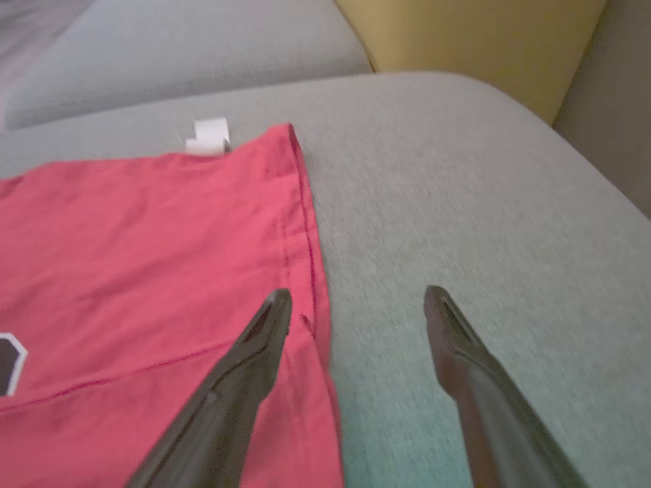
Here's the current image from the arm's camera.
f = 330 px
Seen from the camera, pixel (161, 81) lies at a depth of 19 inches.
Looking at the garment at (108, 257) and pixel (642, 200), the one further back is pixel (642, 200).
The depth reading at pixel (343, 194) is 9 inches.
